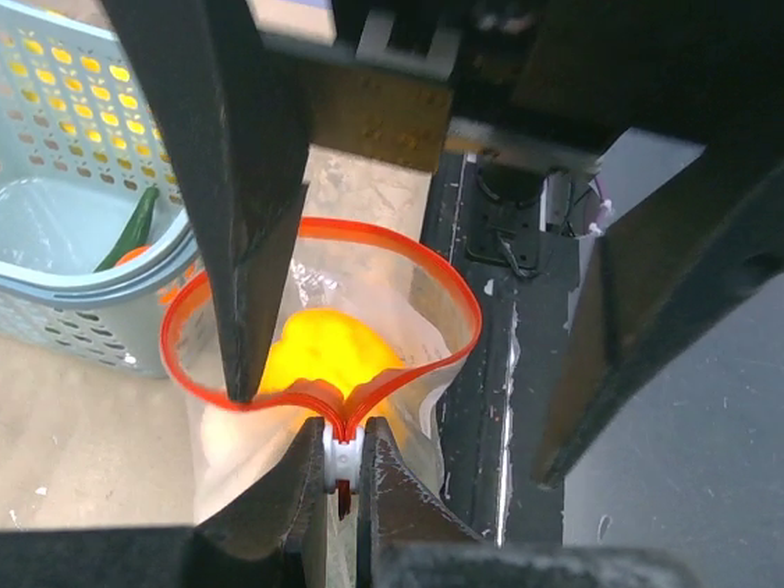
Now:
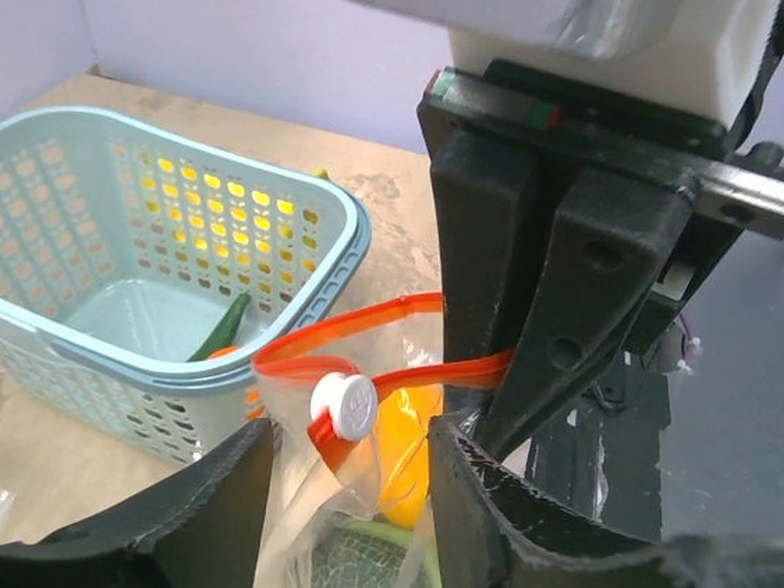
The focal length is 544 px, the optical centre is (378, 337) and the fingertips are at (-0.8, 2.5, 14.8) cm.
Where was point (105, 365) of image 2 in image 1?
[2, 285]
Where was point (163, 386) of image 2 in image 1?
[70, 301]
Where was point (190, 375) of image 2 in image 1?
[98, 285]
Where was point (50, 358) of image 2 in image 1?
out of view
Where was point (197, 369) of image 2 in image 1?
[104, 279]
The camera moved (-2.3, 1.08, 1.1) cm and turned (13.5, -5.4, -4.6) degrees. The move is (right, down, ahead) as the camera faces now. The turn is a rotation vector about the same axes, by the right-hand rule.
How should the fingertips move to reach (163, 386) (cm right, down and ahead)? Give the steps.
Match in image 1: (70, 301)
Lens distortion: small, but the point shifts too little to triangulate reliably
Estimated depth ~ 26.6 cm
Right of the camera = (x - centre x) * depth / focal length = (163 - 378) * 26.6 / 544 = -10.5 cm
Down from the camera = (y - centre y) * depth / focal length = (386 - 337) * 26.6 / 544 = 2.4 cm
From the fingertips = (right, down, depth) - fingertips = (-10.5, 2.4, 26.6) - (-0.8, 2.5, 14.8) = (-9.7, -0.1, 11.8) cm
Between the fingers? no
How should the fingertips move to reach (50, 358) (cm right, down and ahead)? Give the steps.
Match in image 1: out of view, so can't triangulate
Estimated depth ~ 29.7 cm
Right of the camera ~ -18.1 cm
Down from the camera ~ 1.2 cm
From the fingertips = (right, down, depth) - fingertips = (-18.1, 1.2, 29.7) - (-0.8, 2.5, 14.8) = (-17.3, -1.3, 14.9) cm
Between the fingers? no
